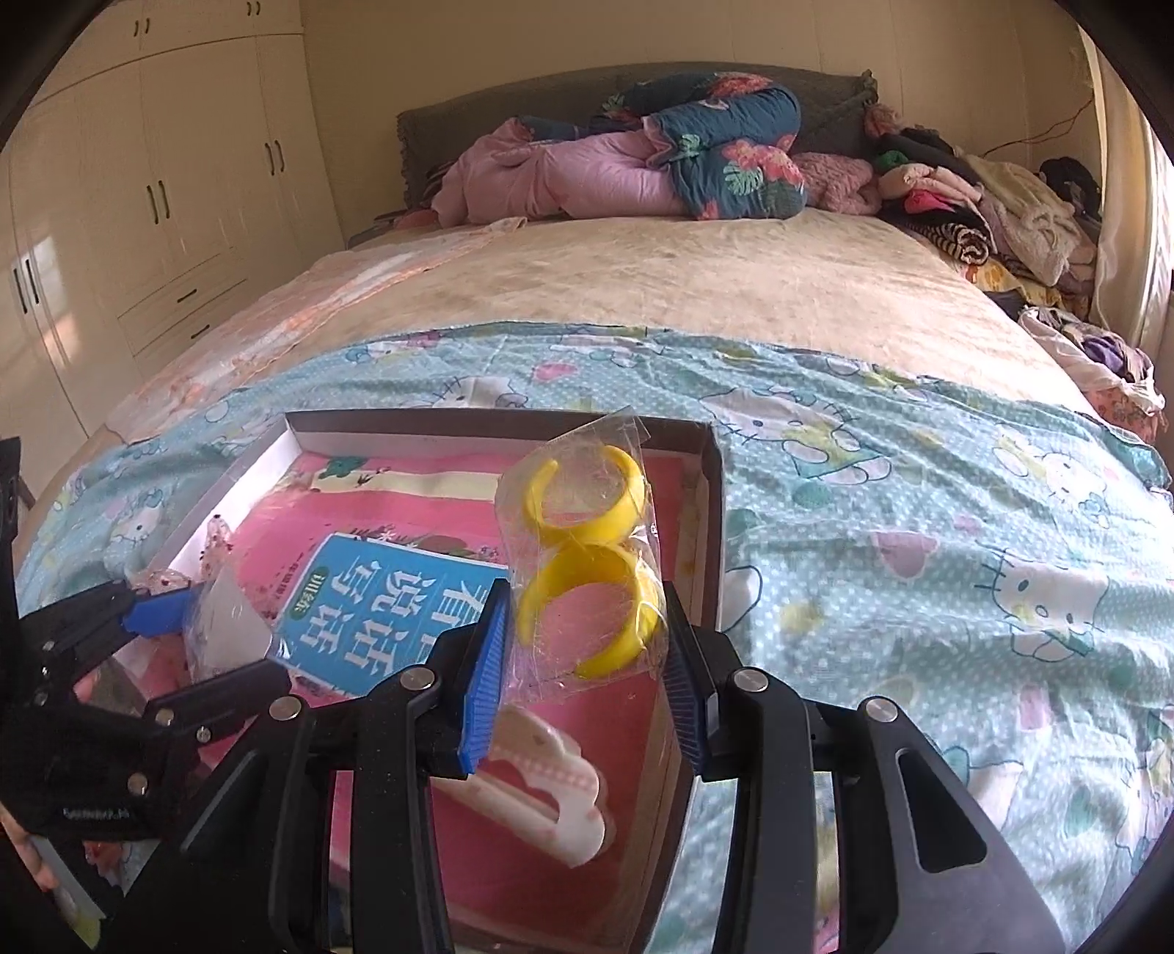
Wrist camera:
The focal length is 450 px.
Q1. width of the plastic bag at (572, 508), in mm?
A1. 42 mm

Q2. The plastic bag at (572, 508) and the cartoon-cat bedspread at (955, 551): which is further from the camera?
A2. The cartoon-cat bedspread

